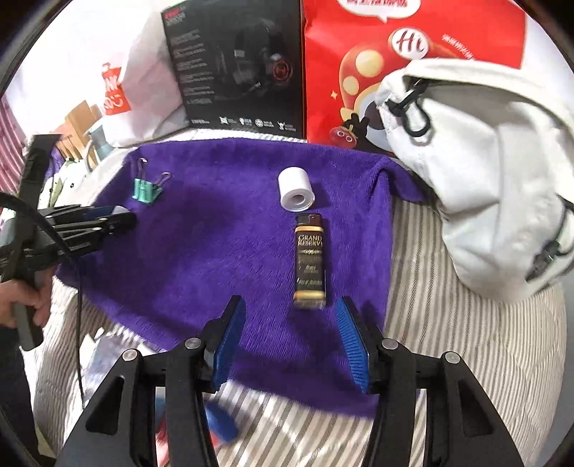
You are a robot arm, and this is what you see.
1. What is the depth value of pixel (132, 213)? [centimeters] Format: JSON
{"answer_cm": 20.1}
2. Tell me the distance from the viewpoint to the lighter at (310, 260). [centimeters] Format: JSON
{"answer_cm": 16.3}
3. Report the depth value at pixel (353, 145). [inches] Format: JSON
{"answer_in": 9.1}
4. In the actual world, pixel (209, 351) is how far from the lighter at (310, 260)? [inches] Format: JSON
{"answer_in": 4.2}
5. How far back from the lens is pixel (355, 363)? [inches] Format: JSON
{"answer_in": 3.2}
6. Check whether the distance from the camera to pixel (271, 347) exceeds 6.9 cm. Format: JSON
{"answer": true}
